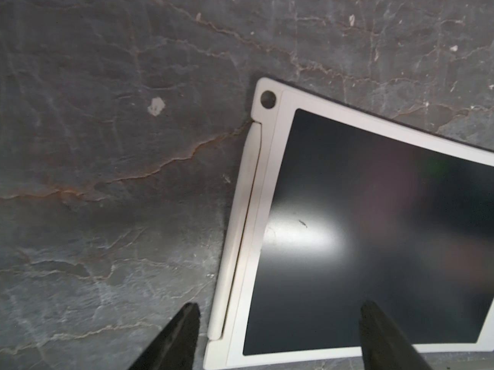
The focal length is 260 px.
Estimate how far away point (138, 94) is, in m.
0.116
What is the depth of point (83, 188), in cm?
11.8
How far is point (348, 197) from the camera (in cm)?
15.5
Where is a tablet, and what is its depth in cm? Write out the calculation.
Position in the image: (385, 213)
Opposite edges: (339, 357), (410, 128)
Size in the image = sqrt((410 - 339)^2 + (357 - 128)^2) = 240 px
Real size: about 15.4 cm
Distance = focal length * real size / size in the image = 260 * 15.4 / 240 = 16.7 cm
